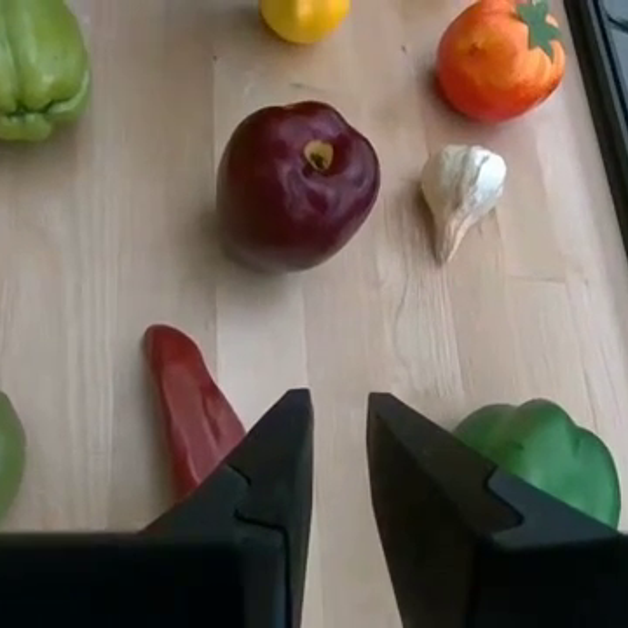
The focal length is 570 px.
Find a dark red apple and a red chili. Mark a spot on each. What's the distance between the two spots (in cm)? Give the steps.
Dark red apple: at (299, 163), depth ≈ 23.0 cm
Red chili: at (206, 430), depth ≈ 23.0 cm
Difference across the image ≈ 11.5 cm
Depth difference = 23.0 − 23.0 = 0.0 cm
Total distance = √(difference across the image² + depth difference²) = √(11.5² + 0.0²) = 11.5 cm
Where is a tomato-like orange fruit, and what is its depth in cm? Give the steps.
Position in the image: (501, 53)
Opposite edges: (438, 61), (564, 61)
Size in the image = 564 − 438 = 126 px
Actual size ≈ 7.8 cm
Distance from the camera = focal length × actual size ÷ size in the image = 570 × 7.8 ÷ 126 = 35.3 cm
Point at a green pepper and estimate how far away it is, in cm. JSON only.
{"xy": [527, 436], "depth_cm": 24.7}
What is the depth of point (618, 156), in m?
0.418
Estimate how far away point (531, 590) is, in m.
0.047
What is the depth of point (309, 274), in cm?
30.6
